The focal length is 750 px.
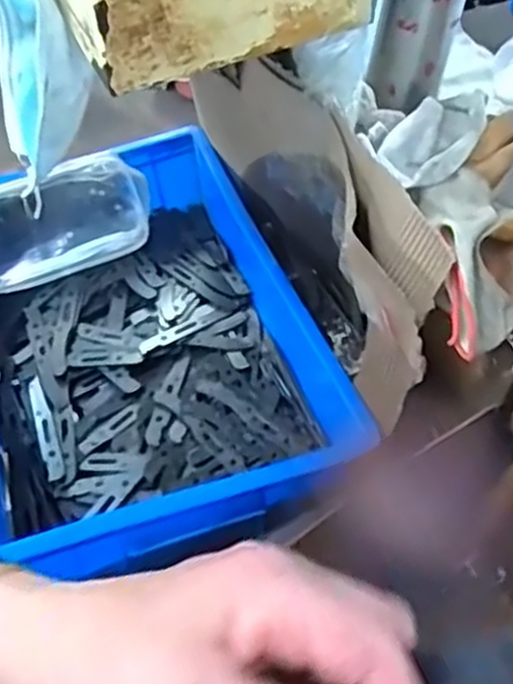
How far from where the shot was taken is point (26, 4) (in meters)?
0.504

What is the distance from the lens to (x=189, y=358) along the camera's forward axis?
0.744 meters

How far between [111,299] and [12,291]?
0.100 meters

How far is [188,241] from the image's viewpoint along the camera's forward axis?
829 millimetres

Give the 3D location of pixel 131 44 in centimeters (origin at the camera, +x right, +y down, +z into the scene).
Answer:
(-7.5, -17.5, 41.9)

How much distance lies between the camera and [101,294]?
2.628 ft

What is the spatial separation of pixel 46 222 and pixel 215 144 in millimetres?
194

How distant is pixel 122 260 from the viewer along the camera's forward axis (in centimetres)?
80.9

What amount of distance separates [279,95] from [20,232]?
313 mm

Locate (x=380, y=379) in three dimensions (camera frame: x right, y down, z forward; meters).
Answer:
(0.098, 0.026, 0.601)

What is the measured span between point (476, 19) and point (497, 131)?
0.337 meters

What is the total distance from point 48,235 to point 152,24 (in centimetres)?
40.3

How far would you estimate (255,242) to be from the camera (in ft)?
2.392

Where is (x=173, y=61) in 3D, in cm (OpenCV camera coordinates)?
(-5.3, -17.4, 44.5)

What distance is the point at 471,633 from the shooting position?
70.1 centimetres

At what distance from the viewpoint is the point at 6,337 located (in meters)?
0.762

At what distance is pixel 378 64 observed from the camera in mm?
604
